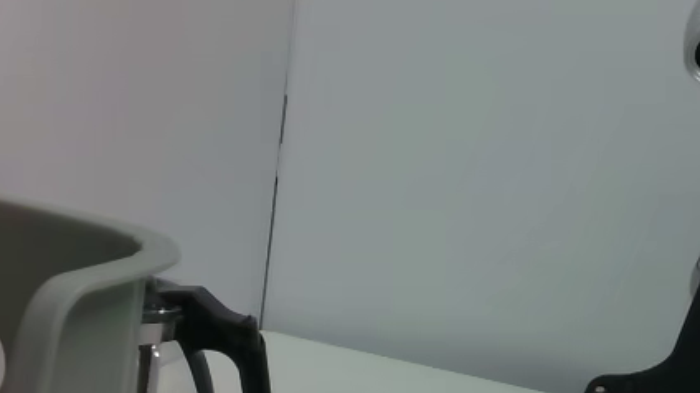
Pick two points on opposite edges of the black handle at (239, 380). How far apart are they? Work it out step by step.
True size ≈ 4.1 cm
Endpoints: (196, 391), (268, 373)
Size in the image = sqrt((268 - 196)^2 + (391 - 373)^2) = 74 px
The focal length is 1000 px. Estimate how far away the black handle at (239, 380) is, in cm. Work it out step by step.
Distance from the camera = focal length * true size / size in the image = 1000 * 4.1 / 74 = 55.4 cm
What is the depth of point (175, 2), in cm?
70.2
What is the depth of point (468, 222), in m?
0.883
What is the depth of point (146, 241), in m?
0.268
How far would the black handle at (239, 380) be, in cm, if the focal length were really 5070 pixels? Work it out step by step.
Distance from the camera = focal length * true size / size in the image = 5070 * 4.1 / 74 = 280.9 cm
